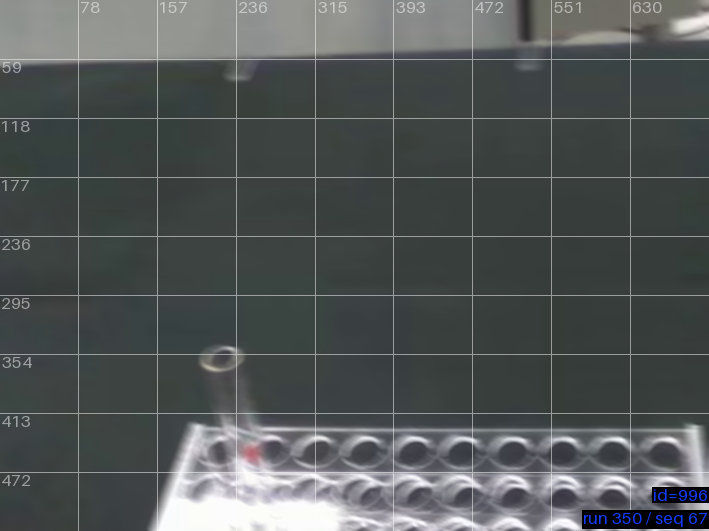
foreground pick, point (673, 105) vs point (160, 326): Point (160, 326).
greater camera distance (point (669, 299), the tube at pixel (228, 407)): Point (669, 299).
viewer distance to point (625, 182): 80.6 cm.
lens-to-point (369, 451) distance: 56.3 cm.
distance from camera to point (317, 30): 163.1 cm.
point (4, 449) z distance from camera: 67.9 cm.
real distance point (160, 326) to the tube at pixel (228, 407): 26.1 cm.
